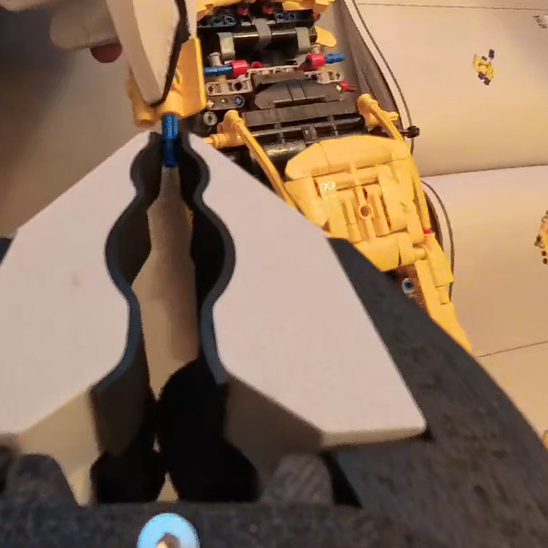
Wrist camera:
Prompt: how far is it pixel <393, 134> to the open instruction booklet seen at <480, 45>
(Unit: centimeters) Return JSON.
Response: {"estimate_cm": 14.8}

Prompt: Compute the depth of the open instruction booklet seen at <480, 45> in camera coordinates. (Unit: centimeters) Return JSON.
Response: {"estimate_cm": 35.6}

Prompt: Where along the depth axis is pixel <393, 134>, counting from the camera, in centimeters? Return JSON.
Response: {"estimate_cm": 26.3}

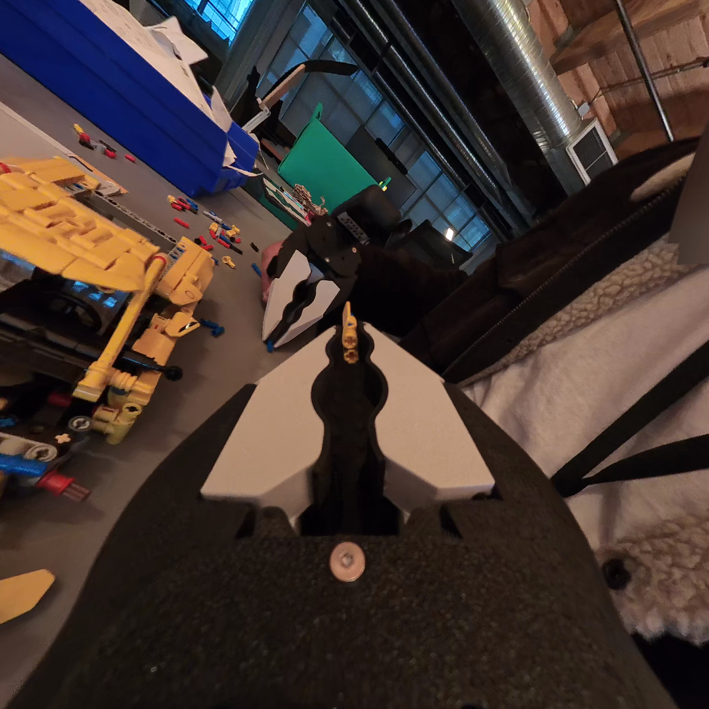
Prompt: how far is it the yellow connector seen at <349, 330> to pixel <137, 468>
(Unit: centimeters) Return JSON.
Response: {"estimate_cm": 12.4}

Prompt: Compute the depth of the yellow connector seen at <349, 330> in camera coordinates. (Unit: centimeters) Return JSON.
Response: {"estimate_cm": 13.0}

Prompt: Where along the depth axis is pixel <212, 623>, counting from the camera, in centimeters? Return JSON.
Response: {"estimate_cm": 4.3}

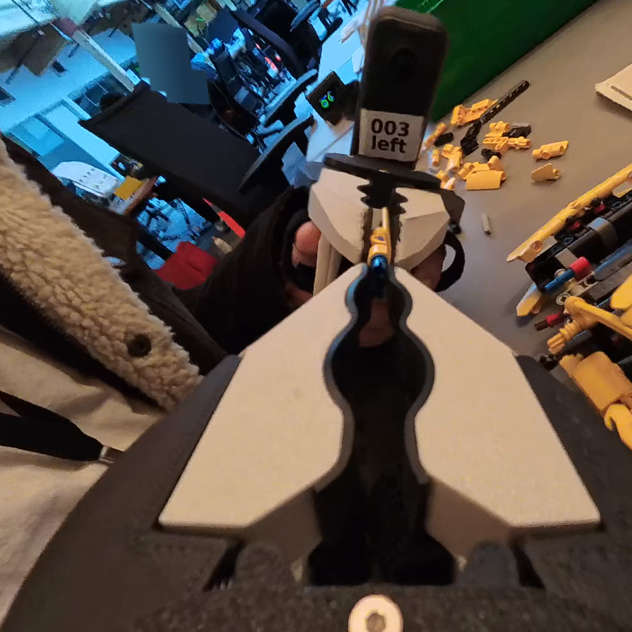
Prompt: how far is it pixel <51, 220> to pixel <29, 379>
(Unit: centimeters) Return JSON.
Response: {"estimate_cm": 8.8}

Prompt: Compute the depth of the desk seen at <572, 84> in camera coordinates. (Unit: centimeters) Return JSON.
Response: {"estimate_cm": 36.8}

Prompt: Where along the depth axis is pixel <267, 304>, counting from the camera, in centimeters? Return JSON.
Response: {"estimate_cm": 33.9}

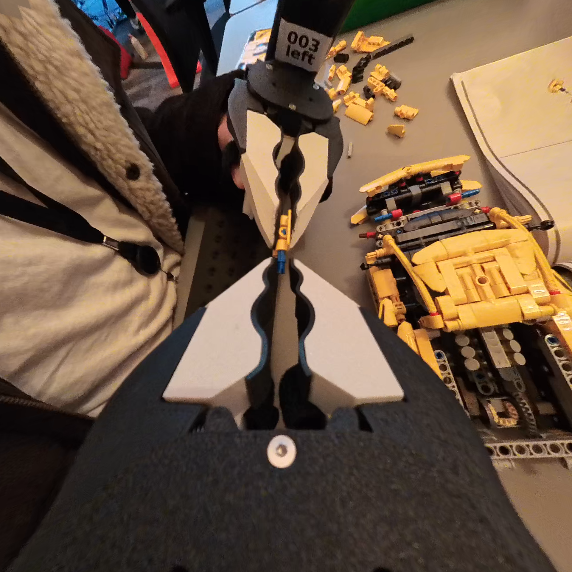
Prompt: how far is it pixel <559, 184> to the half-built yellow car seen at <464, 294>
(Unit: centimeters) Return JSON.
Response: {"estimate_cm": 15.0}

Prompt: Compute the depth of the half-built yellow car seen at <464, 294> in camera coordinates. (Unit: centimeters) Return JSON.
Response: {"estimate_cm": 15.2}

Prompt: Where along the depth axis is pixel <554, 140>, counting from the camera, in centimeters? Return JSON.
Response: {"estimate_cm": 22.6}

